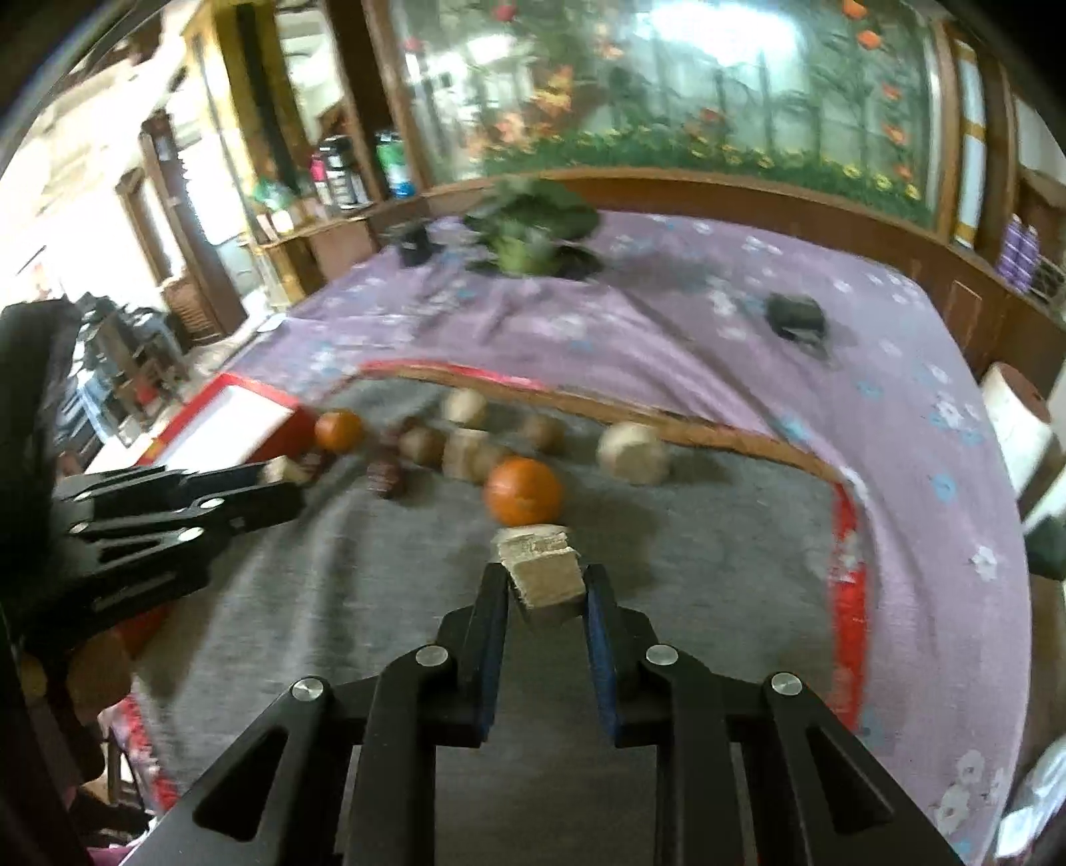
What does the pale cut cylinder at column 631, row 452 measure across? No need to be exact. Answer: 0.04 m
